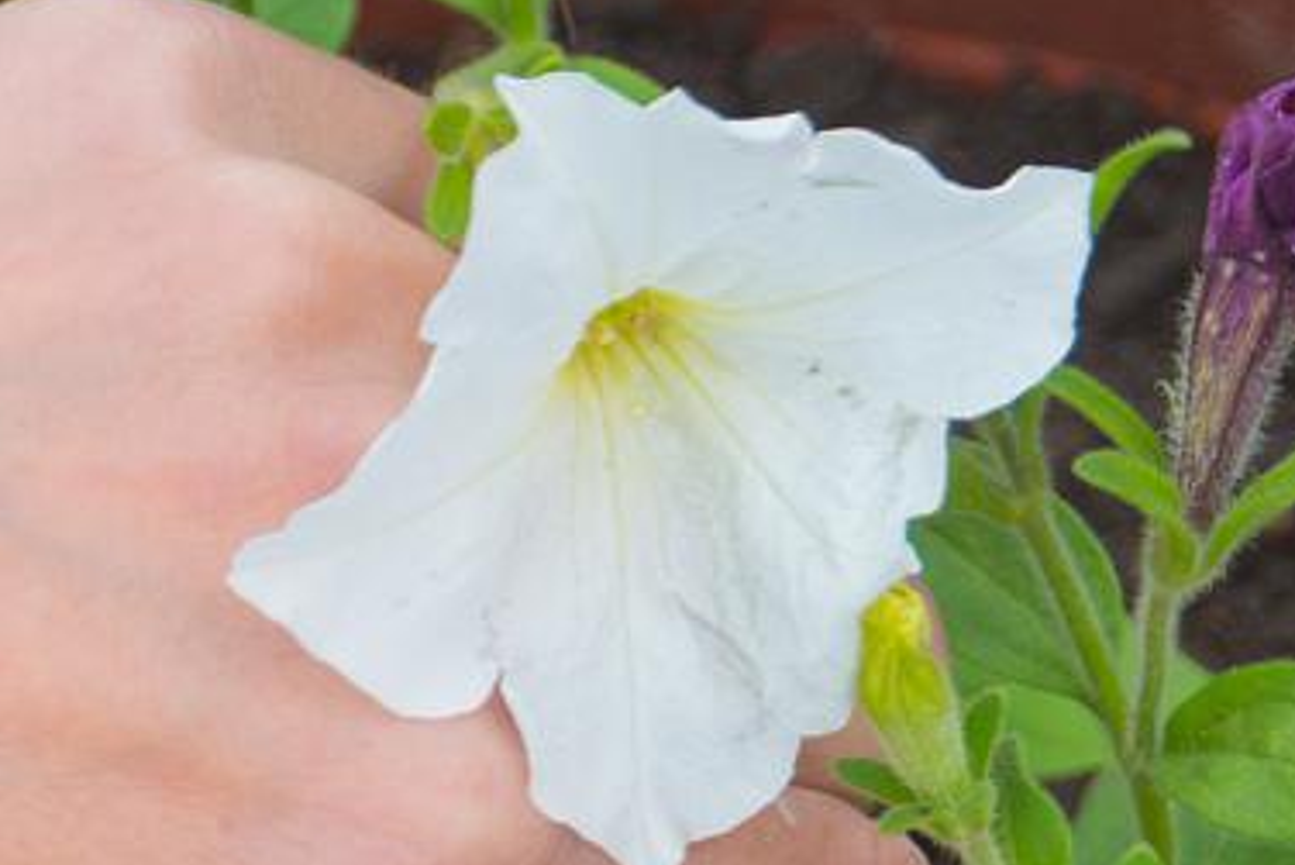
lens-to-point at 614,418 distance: 50.3 centimeters
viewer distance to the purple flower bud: 52.2 centimeters
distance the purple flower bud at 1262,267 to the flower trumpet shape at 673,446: 5.4 centimeters
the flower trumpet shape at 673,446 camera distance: 50.4 centimeters
